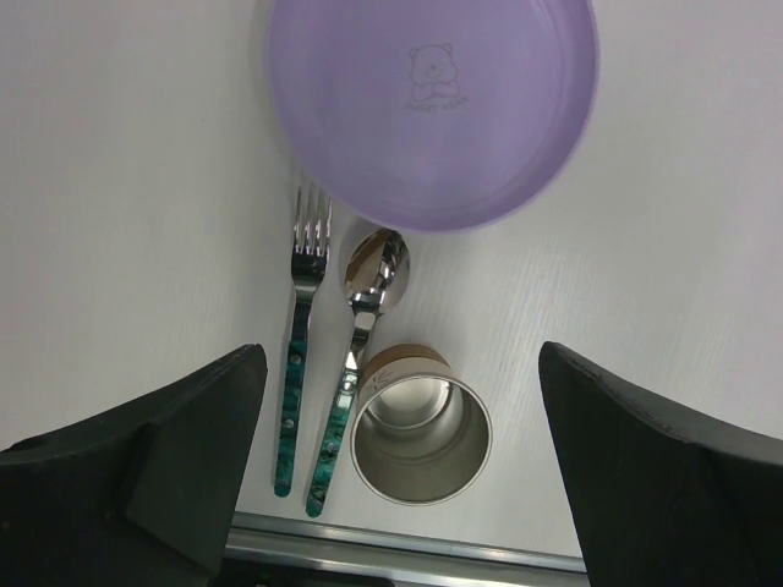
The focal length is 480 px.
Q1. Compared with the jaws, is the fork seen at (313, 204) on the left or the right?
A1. The fork seen at (313, 204)? left.

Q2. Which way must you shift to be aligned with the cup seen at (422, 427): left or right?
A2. Pretty sure it's right.

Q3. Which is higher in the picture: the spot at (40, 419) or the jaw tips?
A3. In the picture, the jaw tips appear higher than the spot at (40, 419).

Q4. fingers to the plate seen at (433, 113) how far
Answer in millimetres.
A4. 209 mm in a straight line.

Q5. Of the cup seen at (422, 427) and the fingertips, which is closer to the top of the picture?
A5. The fingertips are nearer the top of the picture than the cup seen at (422, 427).

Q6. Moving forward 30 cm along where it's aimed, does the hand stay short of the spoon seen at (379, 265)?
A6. No.

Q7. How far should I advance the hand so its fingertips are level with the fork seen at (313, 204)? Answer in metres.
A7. The fork seen at (313, 204): 0.162 m.

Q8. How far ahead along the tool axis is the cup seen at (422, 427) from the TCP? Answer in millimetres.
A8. About 62 mm along the axis.

